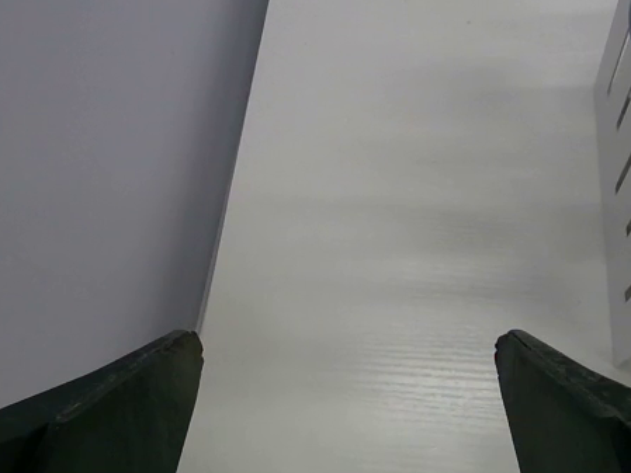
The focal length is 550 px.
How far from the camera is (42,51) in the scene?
289 mm

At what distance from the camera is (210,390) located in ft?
1.179

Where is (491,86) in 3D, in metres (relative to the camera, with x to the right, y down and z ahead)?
(0.122, -0.104, 0.380)

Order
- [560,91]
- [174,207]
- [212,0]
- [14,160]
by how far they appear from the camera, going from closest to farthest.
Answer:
[14,160] → [560,91] → [174,207] → [212,0]

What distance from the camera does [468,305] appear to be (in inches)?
13.00

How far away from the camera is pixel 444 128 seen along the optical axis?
379 millimetres

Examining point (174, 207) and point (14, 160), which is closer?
point (14, 160)

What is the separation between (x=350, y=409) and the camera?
0.329 meters

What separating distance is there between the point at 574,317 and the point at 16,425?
0.983 feet

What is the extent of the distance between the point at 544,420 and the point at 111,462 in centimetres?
8.4

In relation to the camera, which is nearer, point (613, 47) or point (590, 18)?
point (613, 47)

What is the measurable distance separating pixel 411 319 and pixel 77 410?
26.5 centimetres

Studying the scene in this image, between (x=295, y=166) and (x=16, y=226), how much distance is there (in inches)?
7.28

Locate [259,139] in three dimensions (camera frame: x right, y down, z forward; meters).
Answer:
(-0.040, -0.071, 0.417)

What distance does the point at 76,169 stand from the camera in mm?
313

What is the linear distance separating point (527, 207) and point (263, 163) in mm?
188

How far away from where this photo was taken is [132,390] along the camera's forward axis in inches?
4.39

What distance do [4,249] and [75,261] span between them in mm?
45

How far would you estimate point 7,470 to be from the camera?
7.5 centimetres

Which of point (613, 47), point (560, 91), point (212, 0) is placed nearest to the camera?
point (613, 47)

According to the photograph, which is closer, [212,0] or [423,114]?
[423,114]

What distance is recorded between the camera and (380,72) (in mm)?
409

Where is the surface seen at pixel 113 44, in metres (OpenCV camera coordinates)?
(-0.116, -0.111, 0.337)
